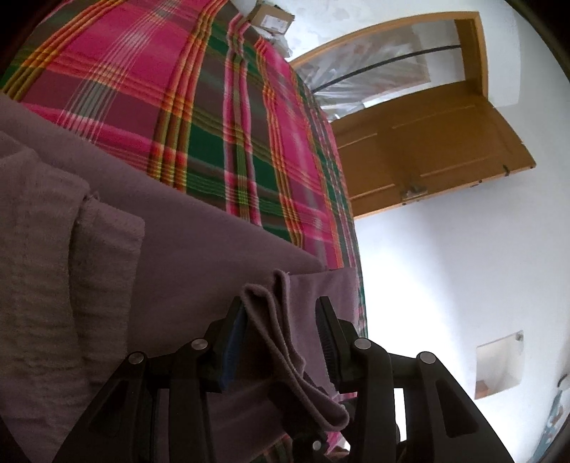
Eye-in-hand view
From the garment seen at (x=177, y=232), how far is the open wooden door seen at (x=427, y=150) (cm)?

about 159.6 centimeters

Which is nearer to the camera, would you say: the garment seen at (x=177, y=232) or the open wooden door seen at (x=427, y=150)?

the garment

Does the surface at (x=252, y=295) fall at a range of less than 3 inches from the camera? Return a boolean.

false

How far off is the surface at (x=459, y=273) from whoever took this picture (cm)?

about 108.5 centimeters

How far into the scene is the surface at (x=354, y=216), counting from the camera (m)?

about 1.362 meters

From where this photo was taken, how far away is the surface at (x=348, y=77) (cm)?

about 132.6 centimeters

